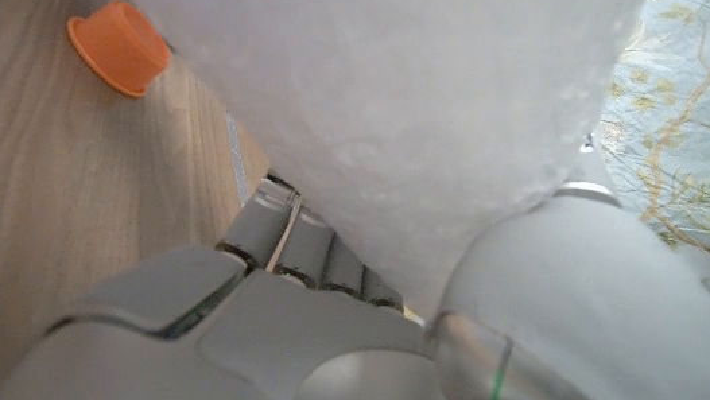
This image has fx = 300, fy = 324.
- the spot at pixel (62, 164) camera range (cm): 17
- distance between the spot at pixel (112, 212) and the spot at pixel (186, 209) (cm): 7
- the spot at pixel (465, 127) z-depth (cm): 6
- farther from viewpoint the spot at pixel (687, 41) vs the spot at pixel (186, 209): spot at pixel (687, 41)
